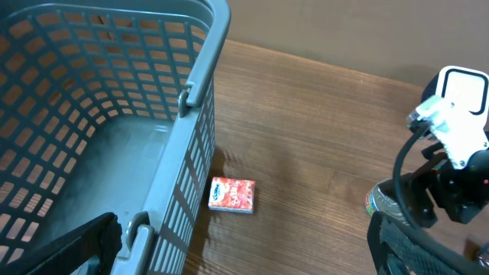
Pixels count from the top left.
When adding a border on one side to centre the grey plastic lattice basket at <108, 146>, which side is left without a border, left or right?
[1] right
[2] left
[1] right
Is the grey plastic lattice basket at <108, 146> most distant from the right or left edge of the photo?
[1] left
[2] right
[2] right
